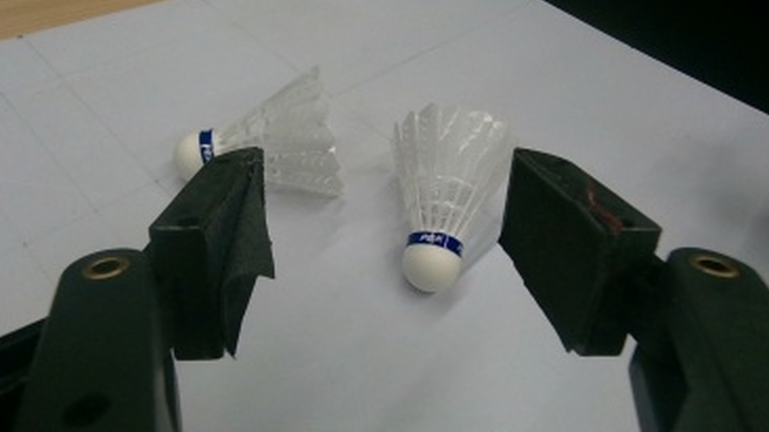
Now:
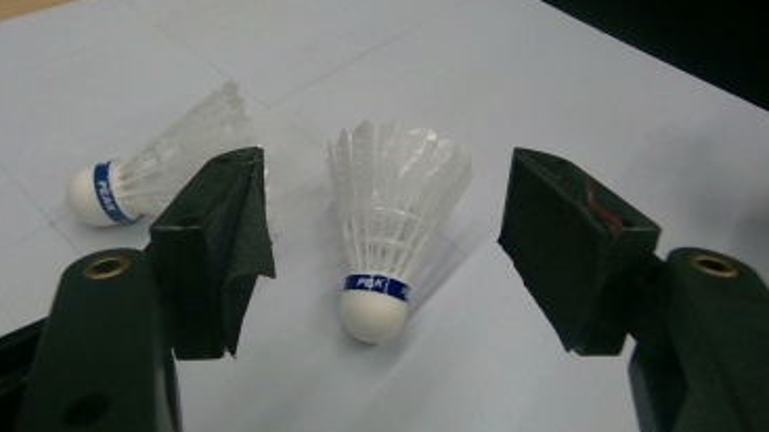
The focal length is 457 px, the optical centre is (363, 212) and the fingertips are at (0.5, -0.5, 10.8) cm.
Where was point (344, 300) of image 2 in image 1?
[407, 254]
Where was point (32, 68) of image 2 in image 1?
[131, 54]
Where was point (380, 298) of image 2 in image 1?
[439, 252]
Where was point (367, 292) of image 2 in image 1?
[428, 246]
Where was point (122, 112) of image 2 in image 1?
[208, 94]
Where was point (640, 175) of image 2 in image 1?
[663, 175]
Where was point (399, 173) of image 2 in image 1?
[458, 148]
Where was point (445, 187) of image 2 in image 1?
[497, 162]
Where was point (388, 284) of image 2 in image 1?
[447, 240]
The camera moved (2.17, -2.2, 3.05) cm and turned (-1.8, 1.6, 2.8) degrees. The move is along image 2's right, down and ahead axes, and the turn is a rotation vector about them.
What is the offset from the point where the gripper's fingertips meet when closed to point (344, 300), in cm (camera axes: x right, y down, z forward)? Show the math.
In image 1: (407, 254)
Lens distortion: small
Without the rotation = (407, 254) rotated by (1.8, -1.6, -2.8) degrees = (396, 238)
Shift in y = 238 - 300 = -62 px
Pixels from centre = 238 - 212 = 26 px
Depth = (focal length * move down - pixels from centre * move ahead) / shift = (457 * (-2.2) - 26 * 3.05) / (-62) = (-1005.4 - 79.3) / (-62) = -1084.7 / (-62) = 17.5 cm
Right of the camera = (x - centre x) * depth / focal length = (344 - 363) * 17.5 / 457 = -0.7 cm
Down from the camera = (y - centre y) * depth / focal length = (300 - 212) * 17.5 / 457 = 3.4 cm
From the fingertips = (right, down, depth) - fingertips = (-0.7, 3.4, 17.5) - (0.5, -0.5, 10.8) = (-1.2, 3.9, 6.7) cm
Would closing now pinch that exact spot? no
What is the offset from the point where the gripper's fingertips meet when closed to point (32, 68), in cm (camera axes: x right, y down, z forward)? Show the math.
In image 1: (131, 54)
Lens distortion: small
Without the rotation = (131, 54) rotated by (1.8, -1.6, -2.8) degrees = (104, 47)
Shift in x = 104 - 32 = 72 px
Pixels from centre = 104 - 363 = -259 px
Depth = (focal length * move right - pixels from centre * move ahead) / shift = (457 * 2.17 - (-259) * 3.05) / 72 = (991.69 - (-789.95)) / 72 = 1781.64 / 72 = 24.7 cm
Right of the camera ≈ -18.1 cm
Down from the camera ≈ -7.9 cm
From the fingertips = (right, down, depth) - fingertips = (-18.1, -7.9, 24.7) - (0.5, -0.5, 10.8) = (-18.6, -7.4, 13.9) cm
Would closing now pinch that exact spot? no
